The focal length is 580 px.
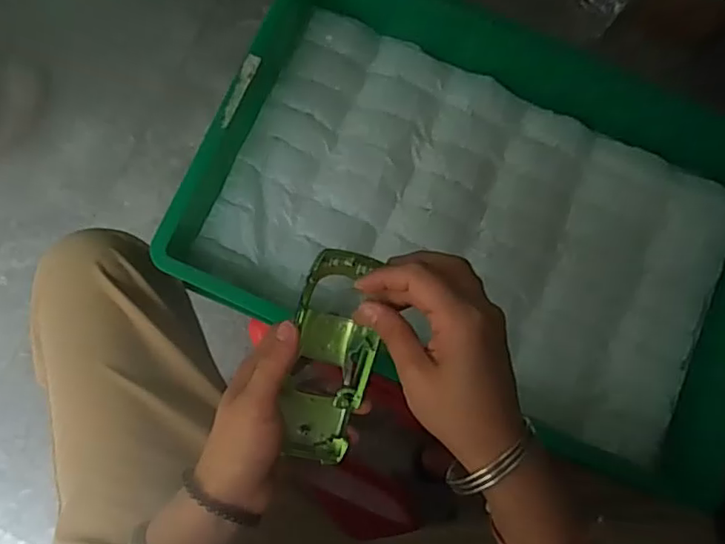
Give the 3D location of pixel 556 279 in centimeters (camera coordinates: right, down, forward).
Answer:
(19.4, 1.1, 61.6)

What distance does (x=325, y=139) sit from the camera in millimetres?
613

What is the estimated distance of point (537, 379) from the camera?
0.591m

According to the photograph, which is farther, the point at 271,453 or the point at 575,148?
the point at 575,148

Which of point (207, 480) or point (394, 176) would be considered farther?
point (394, 176)

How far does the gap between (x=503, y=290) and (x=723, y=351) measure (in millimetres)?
211

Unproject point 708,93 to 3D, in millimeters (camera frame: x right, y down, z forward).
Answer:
(635, -324, 1194)

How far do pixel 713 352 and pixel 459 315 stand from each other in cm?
42.3

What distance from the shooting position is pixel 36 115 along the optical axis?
1.006m

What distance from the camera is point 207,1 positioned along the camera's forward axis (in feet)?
3.819

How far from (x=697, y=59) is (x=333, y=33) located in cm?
86.4

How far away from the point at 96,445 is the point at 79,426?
0.076 ft

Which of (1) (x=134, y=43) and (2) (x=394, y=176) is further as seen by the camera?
(1) (x=134, y=43)

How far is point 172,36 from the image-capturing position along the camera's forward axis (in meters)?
1.130

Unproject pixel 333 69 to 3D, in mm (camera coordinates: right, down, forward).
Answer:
(-34, -212, 637)

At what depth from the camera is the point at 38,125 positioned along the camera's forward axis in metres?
1.008

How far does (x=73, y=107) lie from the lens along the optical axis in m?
1.028

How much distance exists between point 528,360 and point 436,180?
0.206 metres

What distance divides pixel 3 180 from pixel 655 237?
101.1 cm

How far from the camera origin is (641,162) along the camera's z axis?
0.658 m

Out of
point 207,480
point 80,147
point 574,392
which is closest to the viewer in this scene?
point 207,480

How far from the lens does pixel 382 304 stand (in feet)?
1.103

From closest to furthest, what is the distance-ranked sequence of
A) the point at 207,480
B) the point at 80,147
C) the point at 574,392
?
the point at 207,480, the point at 574,392, the point at 80,147
